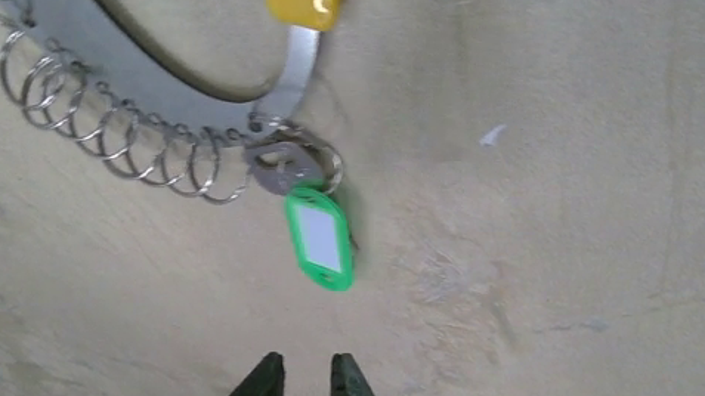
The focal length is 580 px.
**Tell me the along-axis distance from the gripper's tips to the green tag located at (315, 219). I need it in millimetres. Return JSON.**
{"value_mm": 54}

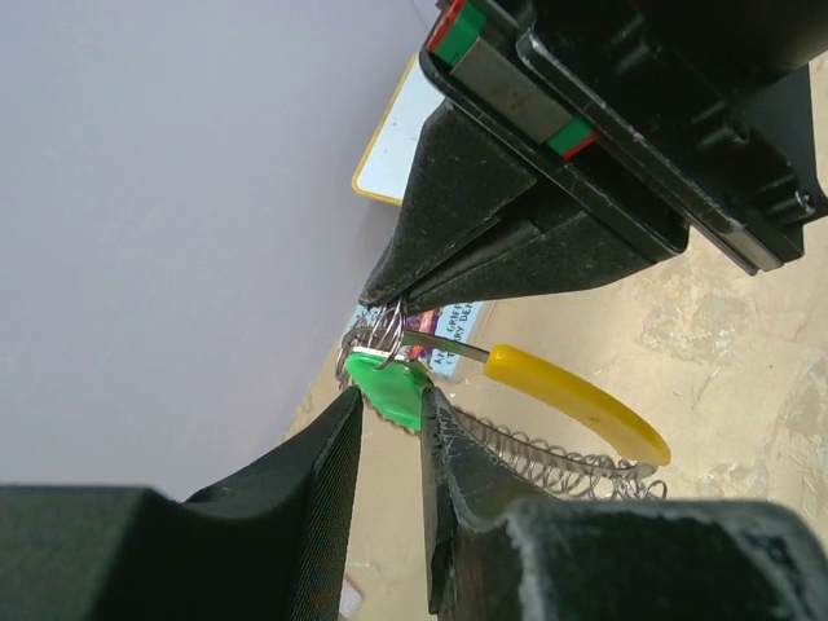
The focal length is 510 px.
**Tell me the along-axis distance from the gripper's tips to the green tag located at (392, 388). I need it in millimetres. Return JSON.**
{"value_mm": 5}

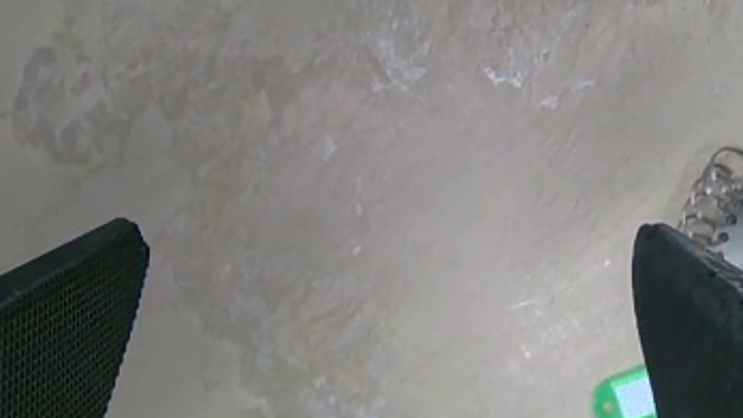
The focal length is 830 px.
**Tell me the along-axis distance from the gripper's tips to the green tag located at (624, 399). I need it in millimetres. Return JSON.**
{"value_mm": 61}

